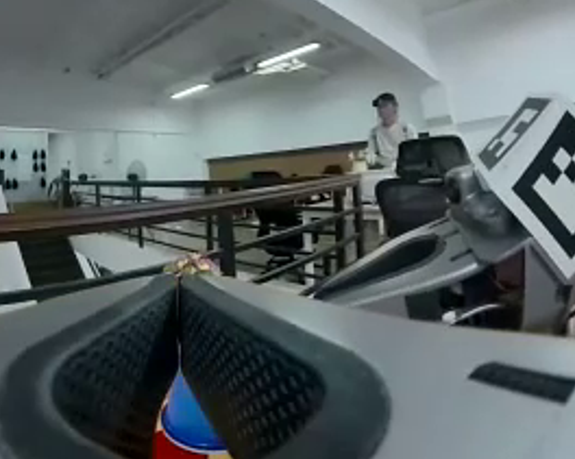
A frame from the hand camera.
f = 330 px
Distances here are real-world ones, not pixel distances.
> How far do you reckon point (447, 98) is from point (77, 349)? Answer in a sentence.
The direct distance between point (447, 98) and point (77, 349) works out to 5.57 m.
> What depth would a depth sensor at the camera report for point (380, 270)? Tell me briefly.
Along the camera's viewing axis, point (380, 270) is 0.26 m out.
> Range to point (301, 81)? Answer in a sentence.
Seen from the camera, point (301, 81) lies at a depth of 5.29 m.
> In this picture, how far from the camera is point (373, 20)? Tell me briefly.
Point (373, 20) is at a depth of 2.60 m.
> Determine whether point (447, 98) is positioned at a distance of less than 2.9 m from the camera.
nope
